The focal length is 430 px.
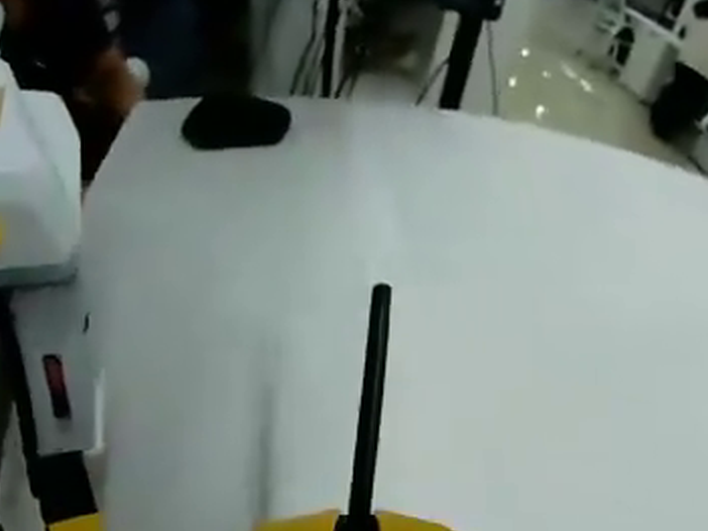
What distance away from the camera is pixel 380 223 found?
0.323 m

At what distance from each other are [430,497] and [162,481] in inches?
5.47

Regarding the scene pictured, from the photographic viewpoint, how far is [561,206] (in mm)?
381

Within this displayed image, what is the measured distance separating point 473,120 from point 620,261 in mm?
228

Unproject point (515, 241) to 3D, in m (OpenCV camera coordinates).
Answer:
(0.133, -0.022, 0.335)

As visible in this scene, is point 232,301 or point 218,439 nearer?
point 218,439

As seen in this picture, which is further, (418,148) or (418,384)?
(418,148)

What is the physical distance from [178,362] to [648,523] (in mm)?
315

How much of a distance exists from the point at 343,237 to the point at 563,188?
25.3 cm

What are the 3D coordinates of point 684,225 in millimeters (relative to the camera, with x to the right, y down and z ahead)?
(421, -63, 424)

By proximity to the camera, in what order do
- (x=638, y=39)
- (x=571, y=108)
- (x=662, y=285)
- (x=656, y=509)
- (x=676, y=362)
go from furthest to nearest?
(x=638, y=39) > (x=571, y=108) > (x=662, y=285) > (x=676, y=362) > (x=656, y=509)

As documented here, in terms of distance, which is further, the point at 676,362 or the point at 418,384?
the point at 676,362

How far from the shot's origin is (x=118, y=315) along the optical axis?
0.238 meters

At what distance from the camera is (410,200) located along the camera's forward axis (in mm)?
346

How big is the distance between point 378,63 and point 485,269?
2.308 m

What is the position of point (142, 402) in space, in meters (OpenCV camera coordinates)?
(-0.117, 0.074, 0.206)

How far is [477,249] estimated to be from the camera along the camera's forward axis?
1.050 feet

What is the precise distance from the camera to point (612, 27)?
3.159 m

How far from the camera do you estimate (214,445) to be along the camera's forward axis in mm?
198

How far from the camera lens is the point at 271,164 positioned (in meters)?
0.353

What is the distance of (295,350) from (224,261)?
8.3cm

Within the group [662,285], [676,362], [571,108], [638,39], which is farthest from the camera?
[638,39]

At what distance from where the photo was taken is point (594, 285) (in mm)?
317
